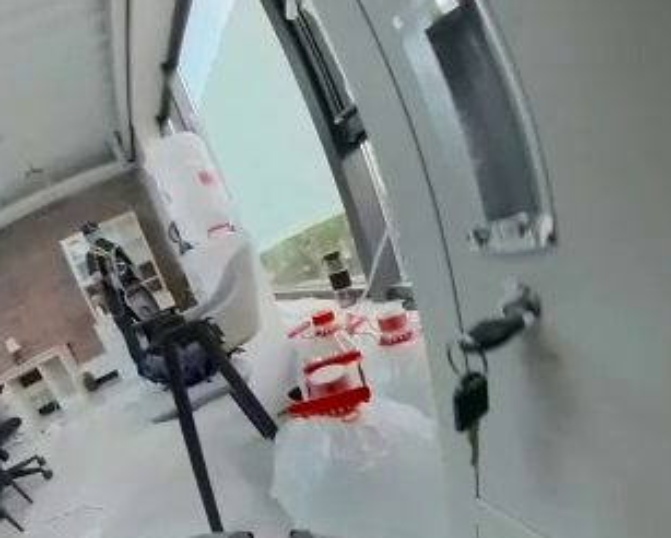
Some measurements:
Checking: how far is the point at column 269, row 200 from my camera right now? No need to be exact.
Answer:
About 85 in.
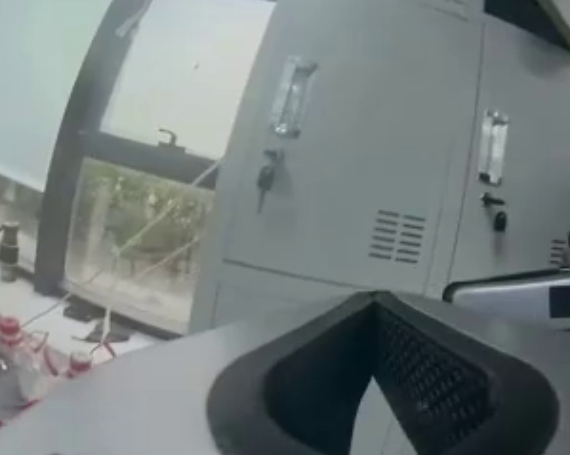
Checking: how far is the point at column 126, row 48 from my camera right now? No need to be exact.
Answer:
About 43 in.
